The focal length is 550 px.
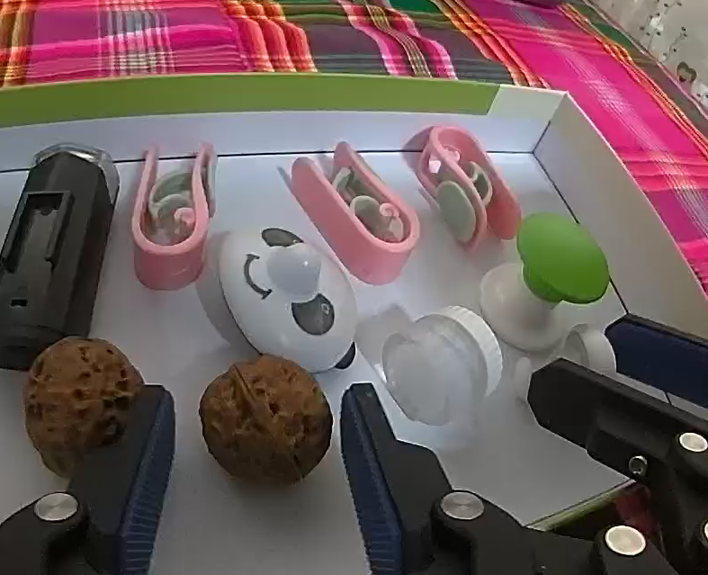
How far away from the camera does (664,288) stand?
0.582 ft

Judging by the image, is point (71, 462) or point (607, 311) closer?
point (71, 462)

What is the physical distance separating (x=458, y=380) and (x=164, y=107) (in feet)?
0.39

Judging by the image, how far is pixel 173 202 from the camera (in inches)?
5.95

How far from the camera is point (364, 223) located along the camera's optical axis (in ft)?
0.56

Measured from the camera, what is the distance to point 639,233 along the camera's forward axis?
187 mm

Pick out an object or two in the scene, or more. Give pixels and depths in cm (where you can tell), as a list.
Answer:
- black cylinder (50, 260): 12.0 cm
- clear round lid (437, 368)
- panda-faced white toy (284, 296): 13.4 cm

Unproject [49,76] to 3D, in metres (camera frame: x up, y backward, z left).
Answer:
(0.088, -0.193, 0.124)

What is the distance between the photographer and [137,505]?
78mm

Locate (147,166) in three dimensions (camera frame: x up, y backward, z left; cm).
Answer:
(3.6, -15.2, 6.0)

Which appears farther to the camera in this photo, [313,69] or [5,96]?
[313,69]

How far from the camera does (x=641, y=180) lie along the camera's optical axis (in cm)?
26.0

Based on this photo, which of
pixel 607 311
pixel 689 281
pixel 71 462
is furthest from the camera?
pixel 607 311

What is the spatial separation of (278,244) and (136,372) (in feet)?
0.17

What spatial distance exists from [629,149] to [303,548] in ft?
0.86

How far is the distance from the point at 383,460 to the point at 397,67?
8.27 inches

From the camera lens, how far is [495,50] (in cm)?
30.0

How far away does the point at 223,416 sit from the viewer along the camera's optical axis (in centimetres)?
11.4
